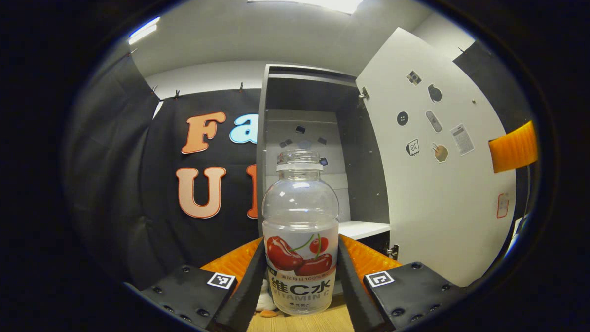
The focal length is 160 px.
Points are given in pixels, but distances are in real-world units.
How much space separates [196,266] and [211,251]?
19.4 centimetres

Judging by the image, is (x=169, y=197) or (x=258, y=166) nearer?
(x=258, y=166)

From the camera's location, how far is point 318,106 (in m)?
0.724

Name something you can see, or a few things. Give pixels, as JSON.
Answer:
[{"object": "wooden table", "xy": [305, 326]}]

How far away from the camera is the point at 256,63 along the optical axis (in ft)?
3.727

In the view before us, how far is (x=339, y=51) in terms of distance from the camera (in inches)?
48.82

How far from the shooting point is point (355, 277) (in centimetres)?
6.6

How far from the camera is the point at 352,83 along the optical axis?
523 mm

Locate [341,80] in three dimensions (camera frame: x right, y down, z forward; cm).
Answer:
(18.0, -38.4, 51.6)

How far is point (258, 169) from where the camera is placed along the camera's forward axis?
0.345 metres

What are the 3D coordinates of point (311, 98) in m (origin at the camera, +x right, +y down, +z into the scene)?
(0.069, -0.338, 0.634)

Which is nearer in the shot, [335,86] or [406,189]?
[406,189]

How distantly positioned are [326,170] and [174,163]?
2.848ft

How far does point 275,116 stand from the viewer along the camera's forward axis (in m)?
0.756

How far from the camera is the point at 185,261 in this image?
584 millimetres

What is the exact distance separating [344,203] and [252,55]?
1.765 meters

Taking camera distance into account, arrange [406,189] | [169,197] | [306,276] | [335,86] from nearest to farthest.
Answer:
1. [306,276]
2. [406,189]
3. [335,86]
4. [169,197]

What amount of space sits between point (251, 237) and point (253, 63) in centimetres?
153.6
